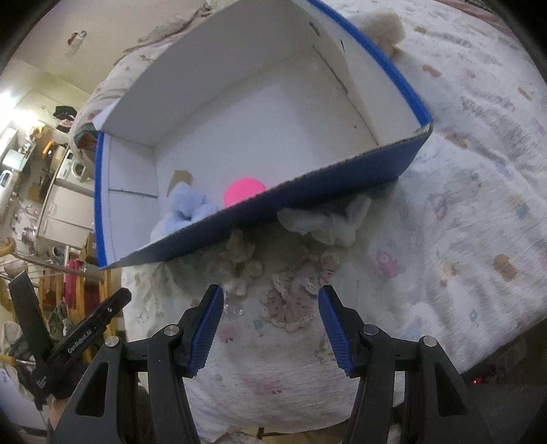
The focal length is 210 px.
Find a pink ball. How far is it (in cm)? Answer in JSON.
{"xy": [245, 187], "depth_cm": 20.4}
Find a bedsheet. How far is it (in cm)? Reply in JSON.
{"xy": [447, 258], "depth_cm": 13.2}
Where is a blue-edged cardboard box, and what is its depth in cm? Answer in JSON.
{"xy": [278, 93], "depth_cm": 22.5}
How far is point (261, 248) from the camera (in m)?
0.218
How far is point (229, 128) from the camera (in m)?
0.254
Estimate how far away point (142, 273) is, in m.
0.323
